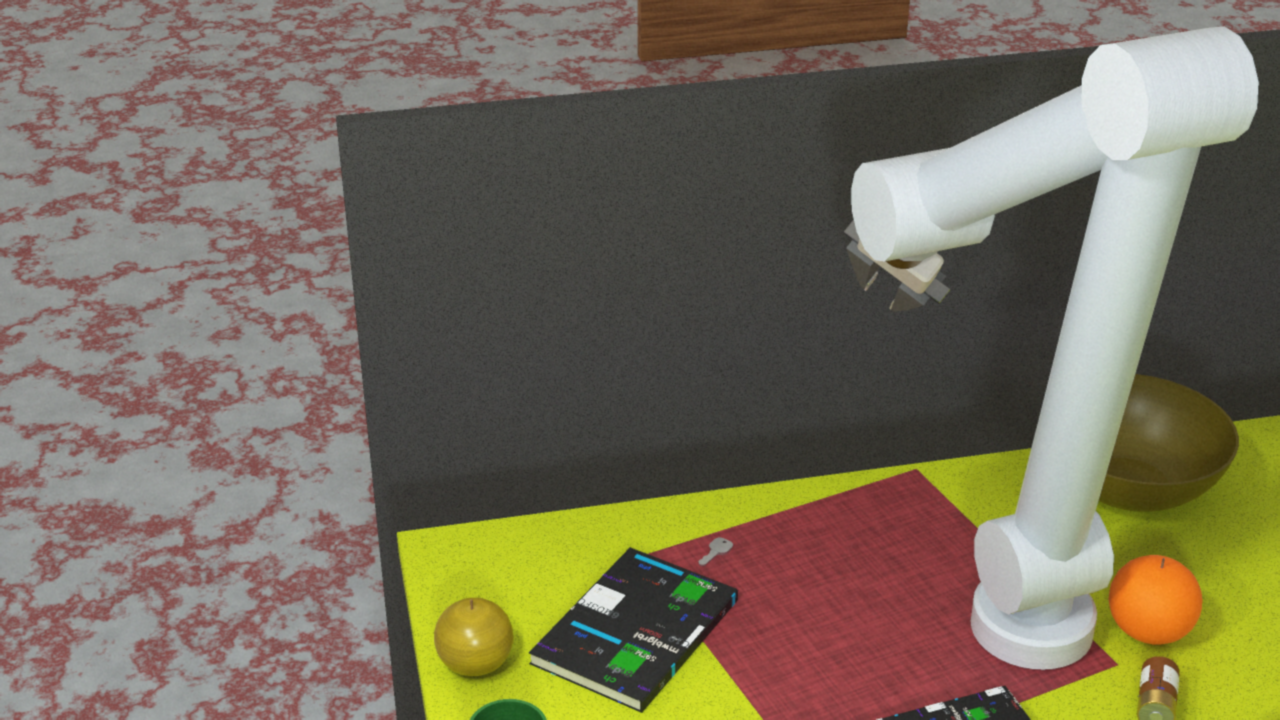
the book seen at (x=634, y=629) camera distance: 1.68 m
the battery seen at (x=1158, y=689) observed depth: 1.59 m
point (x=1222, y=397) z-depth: 2.34 m
